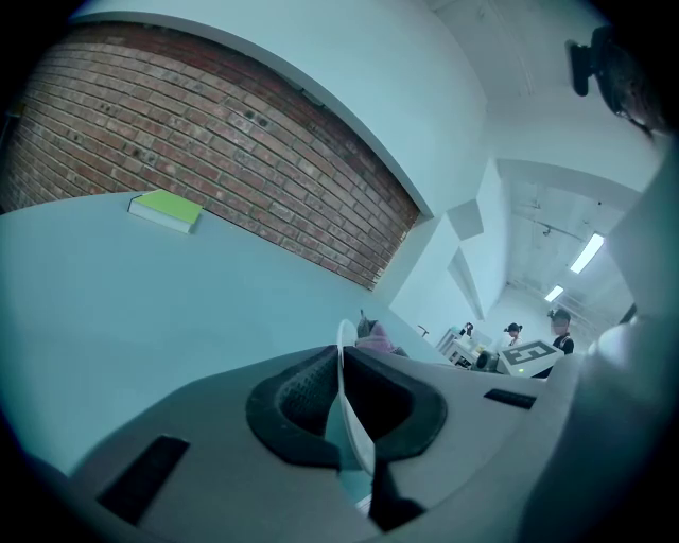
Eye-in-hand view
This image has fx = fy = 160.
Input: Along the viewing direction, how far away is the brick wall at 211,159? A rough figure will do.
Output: about 48 cm
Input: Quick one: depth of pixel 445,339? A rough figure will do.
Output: about 225 cm
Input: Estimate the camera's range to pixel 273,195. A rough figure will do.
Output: about 65 cm
